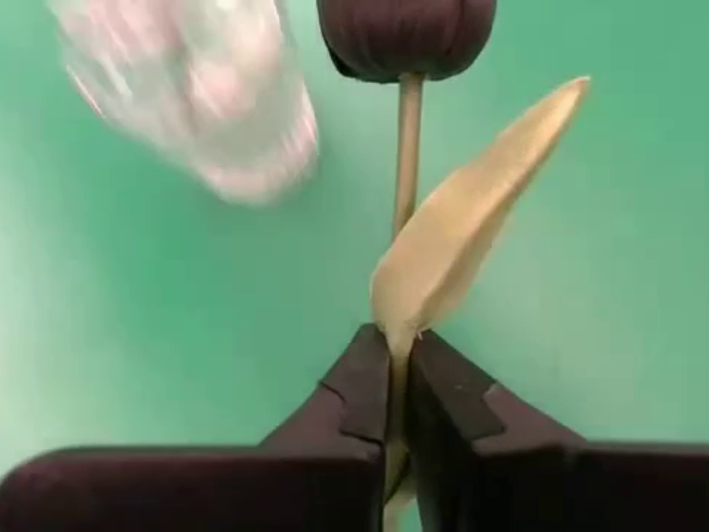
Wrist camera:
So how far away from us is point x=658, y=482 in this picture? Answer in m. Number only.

0.035

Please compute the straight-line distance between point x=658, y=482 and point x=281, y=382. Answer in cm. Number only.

17.9

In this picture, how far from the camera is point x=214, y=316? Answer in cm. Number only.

21.2

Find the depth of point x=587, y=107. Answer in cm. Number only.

19.8

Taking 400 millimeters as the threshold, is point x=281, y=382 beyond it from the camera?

No.

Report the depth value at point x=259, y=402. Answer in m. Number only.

0.202

